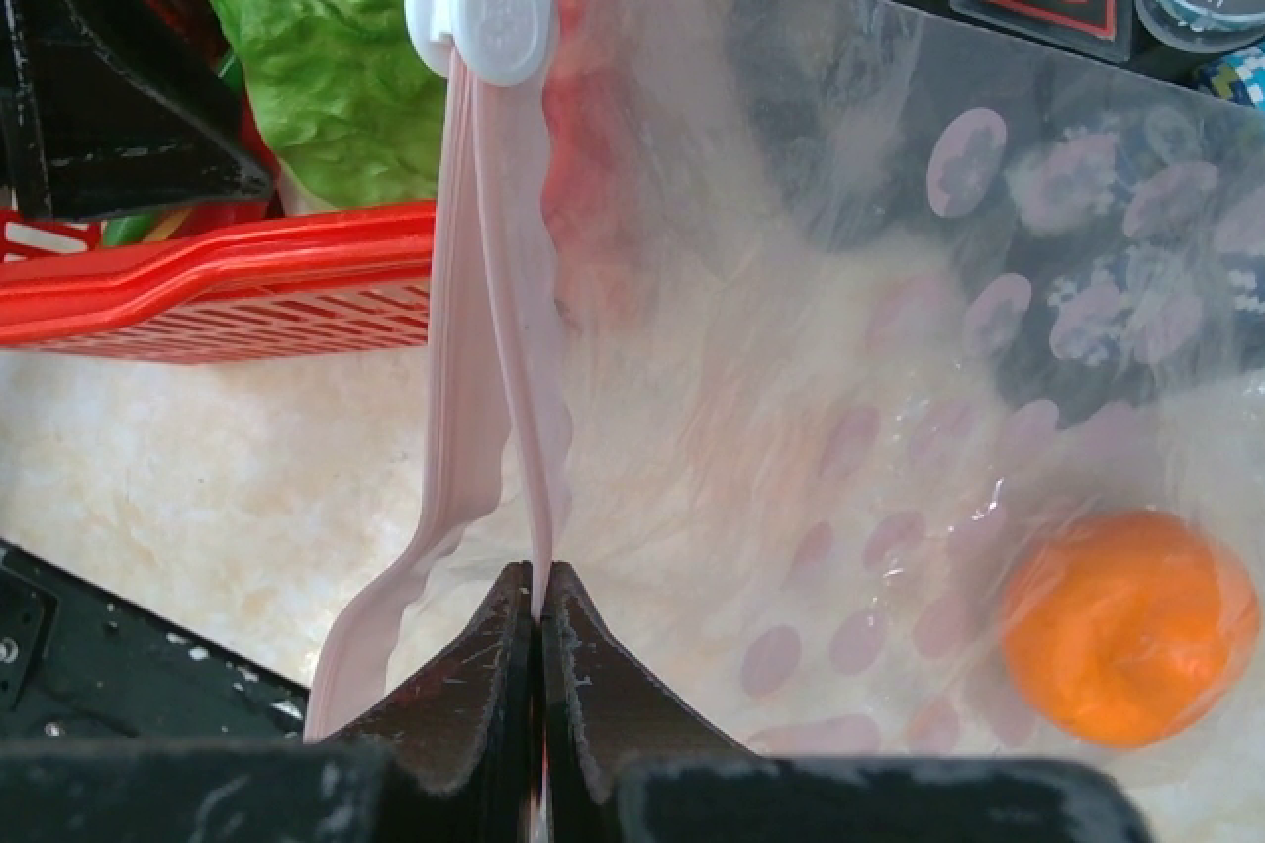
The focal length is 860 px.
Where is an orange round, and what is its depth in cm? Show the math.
Pixel: (1131, 614)
Opposite edges: (1040, 710), (1211, 540)
Apparent size = sqrt((1211 - 1040)^2 + (710 - 540)^2) = 241 px
Actual size: about 9.4 cm
Depth = focal length * actual size / apparent size = 860 * 9.4 / 241 = 33.5 cm
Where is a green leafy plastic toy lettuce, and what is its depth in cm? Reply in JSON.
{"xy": [343, 90], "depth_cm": 24.0}
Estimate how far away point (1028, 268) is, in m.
0.333
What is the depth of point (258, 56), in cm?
22.6
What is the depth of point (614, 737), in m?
0.077
